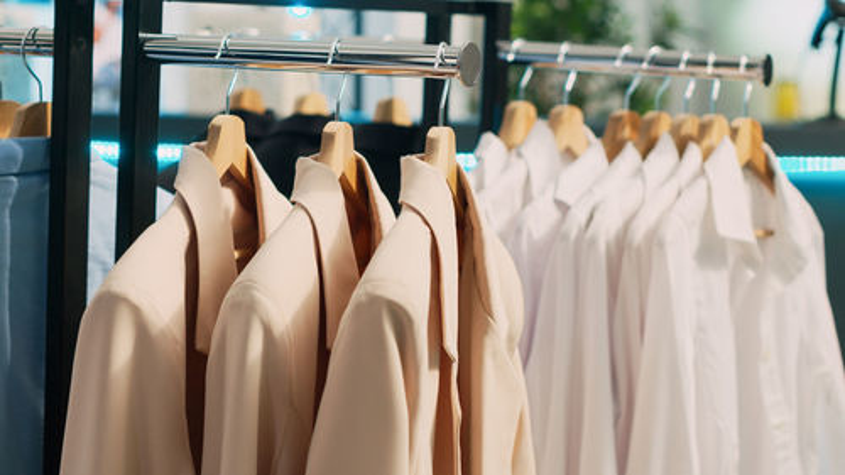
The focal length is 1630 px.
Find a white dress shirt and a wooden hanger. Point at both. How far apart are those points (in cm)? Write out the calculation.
White dress shirt: pixel (637, 293), depth ~ 293.2 cm
Wooden hanger: pixel (228, 147), depth ~ 231.8 cm
Difference across the image ~ 70.2 cm
Depth difference = 293.2 - 231.8 = 61.4 cm
Distance = sqrt(difference across the image**2 + depth difference**2) = sqrt(70.2**2 + 61.4**2) = 93.3 cm
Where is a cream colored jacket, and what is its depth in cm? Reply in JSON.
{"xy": [284, 327], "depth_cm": 209.1}
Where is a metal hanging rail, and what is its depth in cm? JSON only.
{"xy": [320, 54], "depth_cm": 236.3}
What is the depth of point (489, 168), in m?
3.213
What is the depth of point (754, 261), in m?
3.092
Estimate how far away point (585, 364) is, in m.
2.926
